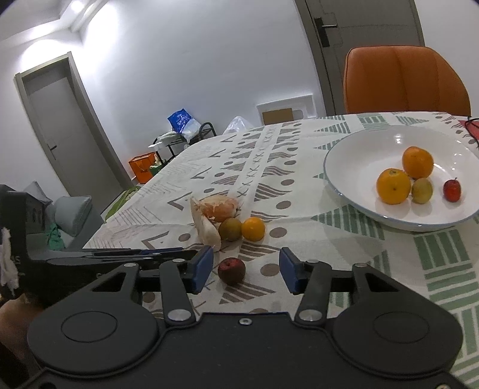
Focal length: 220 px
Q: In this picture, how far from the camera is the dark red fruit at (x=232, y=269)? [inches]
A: That's 7.6 inches.
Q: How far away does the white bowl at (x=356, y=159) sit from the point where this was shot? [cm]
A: Somewhere near 26.7 centimetres.
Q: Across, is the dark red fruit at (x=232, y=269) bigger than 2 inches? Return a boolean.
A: False
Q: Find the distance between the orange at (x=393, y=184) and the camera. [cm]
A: Roughly 19.0 centimetres.
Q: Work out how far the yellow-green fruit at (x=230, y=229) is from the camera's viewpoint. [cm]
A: The yellow-green fruit at (x=230, y=229) sits about 23.8 centimetres away.
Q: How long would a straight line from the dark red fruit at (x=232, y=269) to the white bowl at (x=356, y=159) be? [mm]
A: Around 209 millimetres.
